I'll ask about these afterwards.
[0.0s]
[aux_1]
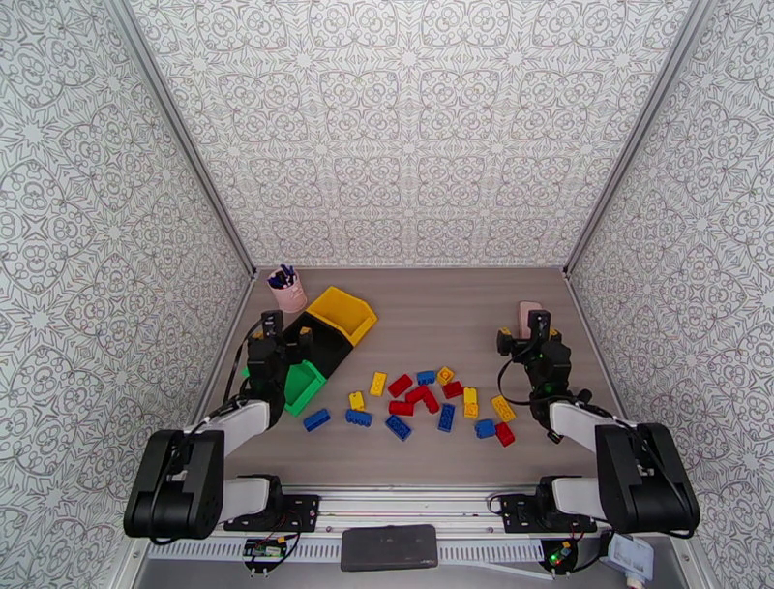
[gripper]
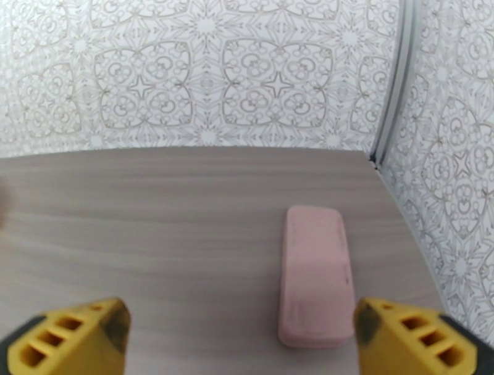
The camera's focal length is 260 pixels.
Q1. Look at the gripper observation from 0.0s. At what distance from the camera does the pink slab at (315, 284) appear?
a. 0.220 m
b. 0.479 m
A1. a.

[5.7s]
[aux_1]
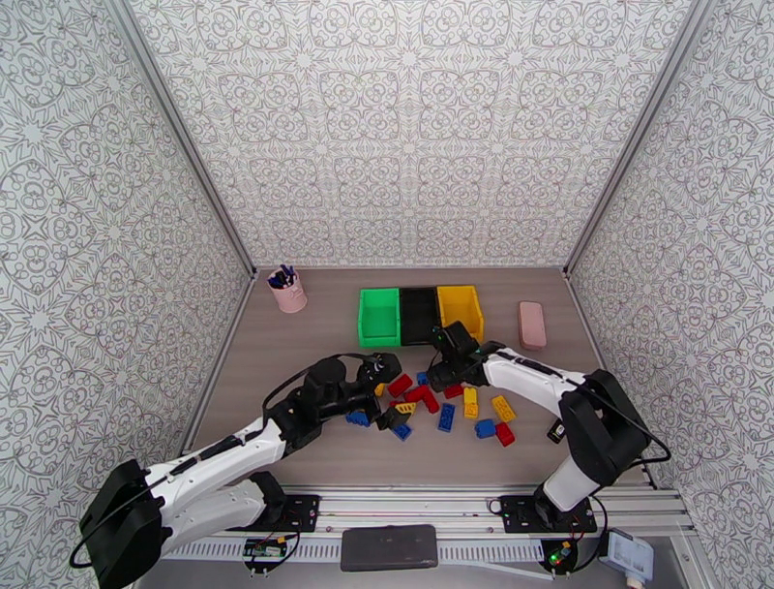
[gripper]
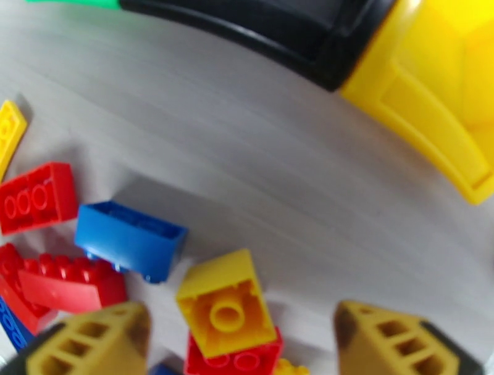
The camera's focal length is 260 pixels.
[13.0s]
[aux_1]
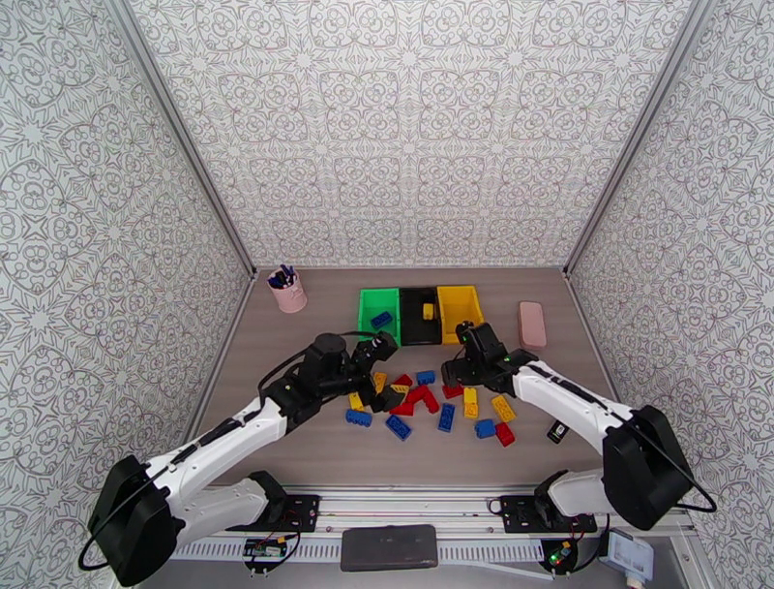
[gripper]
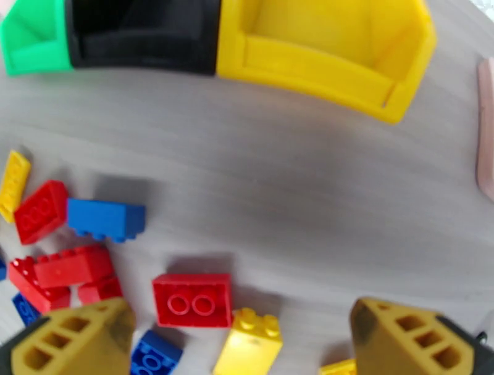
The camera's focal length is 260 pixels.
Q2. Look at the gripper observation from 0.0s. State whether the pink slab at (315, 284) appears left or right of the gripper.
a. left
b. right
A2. b.

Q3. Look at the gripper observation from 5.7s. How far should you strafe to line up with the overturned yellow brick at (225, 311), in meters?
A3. 0.010 m to the left.

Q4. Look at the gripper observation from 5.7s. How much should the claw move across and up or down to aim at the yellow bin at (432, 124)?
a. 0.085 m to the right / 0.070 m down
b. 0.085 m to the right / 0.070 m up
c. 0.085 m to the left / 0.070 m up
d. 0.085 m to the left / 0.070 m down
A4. b.

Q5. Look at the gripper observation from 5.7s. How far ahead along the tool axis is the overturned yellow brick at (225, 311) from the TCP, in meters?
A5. 0.007 m.

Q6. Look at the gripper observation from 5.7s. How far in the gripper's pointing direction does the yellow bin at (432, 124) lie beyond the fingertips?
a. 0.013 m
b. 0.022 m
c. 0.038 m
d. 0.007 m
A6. c.

